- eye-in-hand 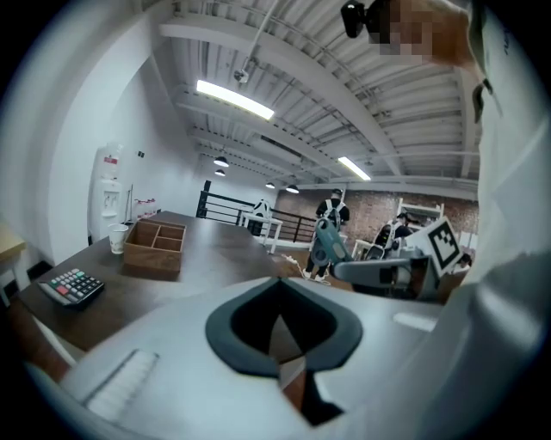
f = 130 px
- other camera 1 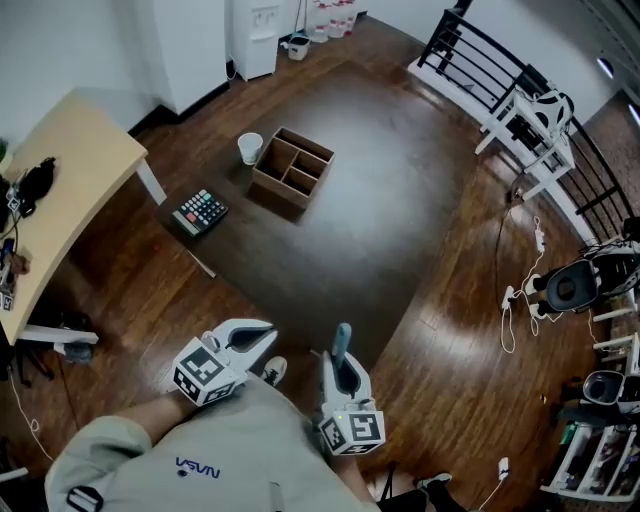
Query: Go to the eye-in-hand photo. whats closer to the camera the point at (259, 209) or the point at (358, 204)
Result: The point at (259, 209)
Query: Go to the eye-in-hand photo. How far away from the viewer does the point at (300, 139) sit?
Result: 3.24 m
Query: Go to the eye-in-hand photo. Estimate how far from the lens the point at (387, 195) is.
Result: 3.20 m
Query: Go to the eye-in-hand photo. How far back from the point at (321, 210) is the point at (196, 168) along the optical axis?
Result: 2.91 m
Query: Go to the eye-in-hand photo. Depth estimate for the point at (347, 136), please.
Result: 2.47 m
